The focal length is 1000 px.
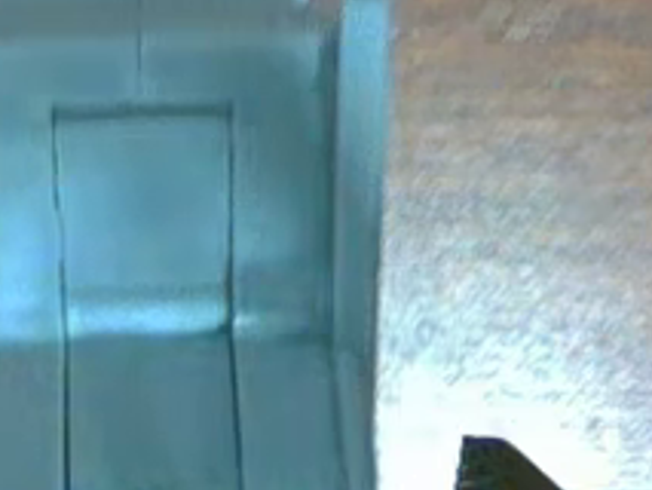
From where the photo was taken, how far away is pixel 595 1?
16.4 centimetres

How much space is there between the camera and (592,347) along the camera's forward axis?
18.8 cm

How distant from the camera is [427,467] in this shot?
192mm

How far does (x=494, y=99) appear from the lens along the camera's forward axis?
167mm

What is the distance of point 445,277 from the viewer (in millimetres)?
178

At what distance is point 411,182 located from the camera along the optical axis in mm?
170

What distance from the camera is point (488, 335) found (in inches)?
7.23

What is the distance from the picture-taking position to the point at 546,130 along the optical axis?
171mm

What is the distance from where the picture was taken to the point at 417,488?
19.3 cm
